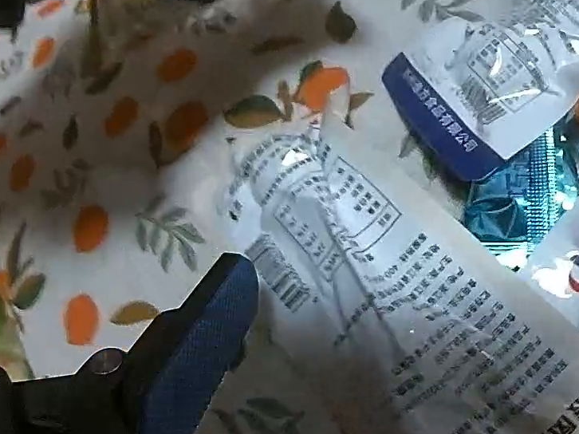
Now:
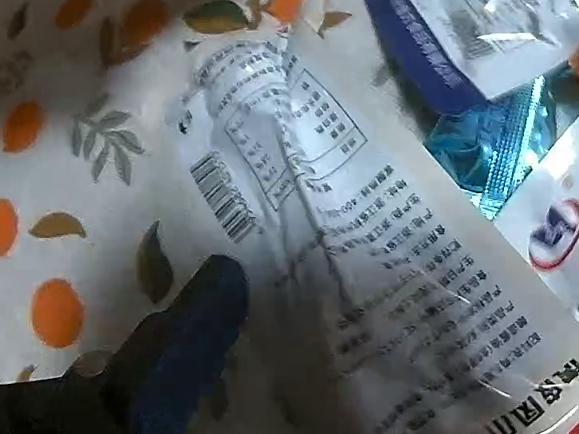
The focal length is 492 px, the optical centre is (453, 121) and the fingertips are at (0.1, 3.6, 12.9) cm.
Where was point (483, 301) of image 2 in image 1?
[514, 339]
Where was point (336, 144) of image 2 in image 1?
[374, 219]
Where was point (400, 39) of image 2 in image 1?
[419, 114]
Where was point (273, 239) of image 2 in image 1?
[327, 306]
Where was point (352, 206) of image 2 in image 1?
[393, 271]
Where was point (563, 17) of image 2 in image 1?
[564, 65]
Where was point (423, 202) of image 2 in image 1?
[454, 261]
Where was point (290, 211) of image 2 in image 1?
[341, 281]
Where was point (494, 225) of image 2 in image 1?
[520, 271]
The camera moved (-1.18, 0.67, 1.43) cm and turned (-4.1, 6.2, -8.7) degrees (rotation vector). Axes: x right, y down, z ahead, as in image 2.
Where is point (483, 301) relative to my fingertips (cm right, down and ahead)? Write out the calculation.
Same point in image 1: (514, 339)
Lens distortion: noticeable, but triangulation still works here
Without the rotation = (514, 339) rotated by (4.1, -6.2, 8.7) degrees = (430, 300)
Parallax in x = 430 - 483 = -53 px
Pixels from centre = 430 - 453 = -23 px
Depth = (focal length * move right - pixels from centre * move ahead) / parallax = (492 * (-1.18) - (-23) * 1.43) / (-53) = (-580.56 - (-32.89)) / (-53) = -547.67 / (-53) = 10.3 cm
Right of the camera ≈ 0.7 cm
Down from the camera ≈ 4.0 cm
Offset = (right, down, depth) - fingertips = (0.7, 4.0, 10.3) - (0.1, 3.6, 12.9) = (0.6, 0.4, -2.6) cm
Is that point where the fingertips would close? maybe
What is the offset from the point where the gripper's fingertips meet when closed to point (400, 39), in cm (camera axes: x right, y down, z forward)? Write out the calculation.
Same point in image 1: (419, 114)
Lens distortion: small
Without the rotation = (419, 114) rotated by (4.1, -6.2, 8.7) degrees = (369, 69)
Parallax in x = 369 - 400 = -31 px
Pixels from centre = 369 - 453 = -84 px
Depth = (focal length * move right - pixels from centre * move ahead) / parallax = (492 * (-1.18) - (-84) * 1.43) / (-31) = (-580.56 - (-120.12)) / (-31) = -460.44 / (-31) = 14.9 cm
Right of the camera = (x - centre x) * depth / focal length = (400 - 453) * 14.9 / 492 = -1.6 cm
Down from the camera = (y - centre y) * depth / focal length = (39 - 121) * 14.9 / 492 = -2.5 cm
Offset = (right, down, depth) - fingertips = (-1.6, -2.5, 14.9) - (0.1, 3.6, 12.9) = (-1.7, -6.1, 2.0) cm
Is that point where the fingertips would close? no
